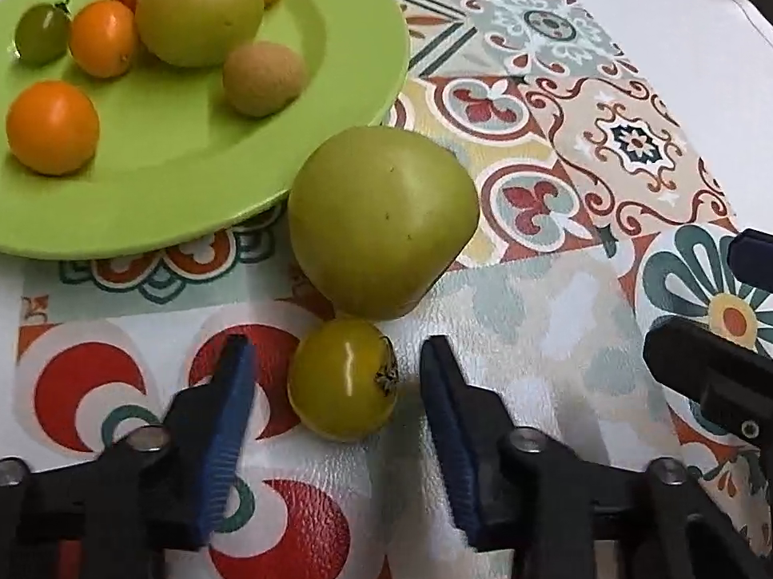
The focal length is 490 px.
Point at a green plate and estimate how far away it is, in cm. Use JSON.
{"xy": [180, 168], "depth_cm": 15.0}
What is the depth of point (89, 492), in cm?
6.0
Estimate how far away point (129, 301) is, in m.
0.135
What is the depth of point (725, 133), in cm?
20.4
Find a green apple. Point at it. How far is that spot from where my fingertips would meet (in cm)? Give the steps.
Where the fingertips would meet: at (335, 351), depth ≈ 13.1 cm
Green apple: at (384, 208), depth ≈ 10.7 cm
Ahead = object depth - fingertip depth = 10.7 - 13.1 = -2.4 cm
Right of the fingertips ≈ 1.1 cm
Down from the fingertips ≈ -3.8 cm
Straight-line distance = √(ahead² + right² + down²) = √((-2.4)² + 1.1² + (-3.8)²) = 4.6 cm
